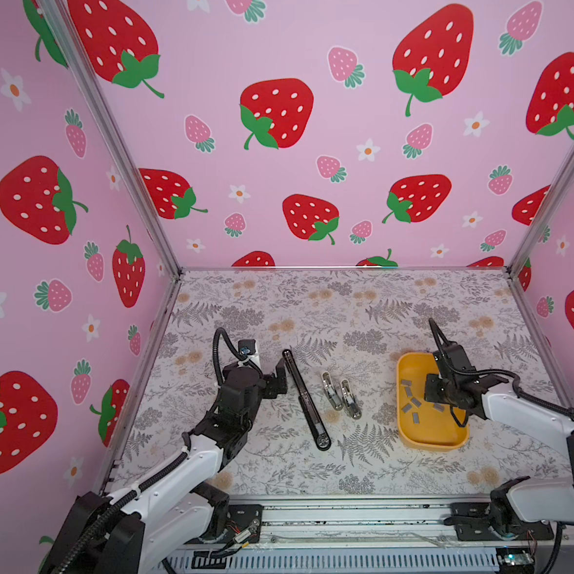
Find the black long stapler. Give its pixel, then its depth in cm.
(323, 442), 85.1 cm
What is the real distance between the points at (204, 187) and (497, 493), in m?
1.043
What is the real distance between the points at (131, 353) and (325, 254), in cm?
67.1
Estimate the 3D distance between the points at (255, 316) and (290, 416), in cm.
34.8
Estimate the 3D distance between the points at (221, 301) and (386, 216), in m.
0.592
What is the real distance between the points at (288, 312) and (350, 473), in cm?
50.8
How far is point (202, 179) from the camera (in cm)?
101.7
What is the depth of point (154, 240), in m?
1.133
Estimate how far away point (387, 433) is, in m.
0.880
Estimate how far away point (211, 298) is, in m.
1.160
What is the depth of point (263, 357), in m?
1.017
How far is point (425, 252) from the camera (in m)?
1.226
